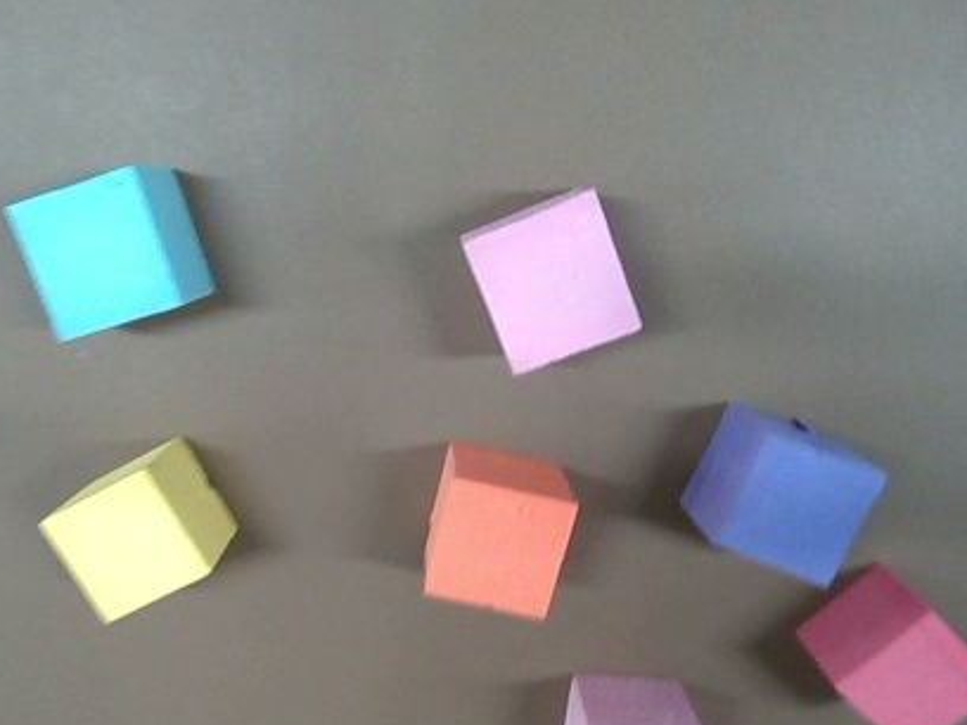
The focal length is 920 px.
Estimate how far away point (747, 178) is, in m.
0.436
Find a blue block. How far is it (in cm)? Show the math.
Pixel: (110, 240)
Opposite edges: (31, 277), (193, 223)
Size in pixels = sqrt((193 - 31)^2 + (277 - 223)^2) = 171 px
Actual size: about 7.8 cm
Depth = focal length * actual size / size in pixels = 920 * 7.8 / 171 = 42.0 cm
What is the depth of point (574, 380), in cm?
46.9
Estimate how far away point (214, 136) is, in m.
0.432
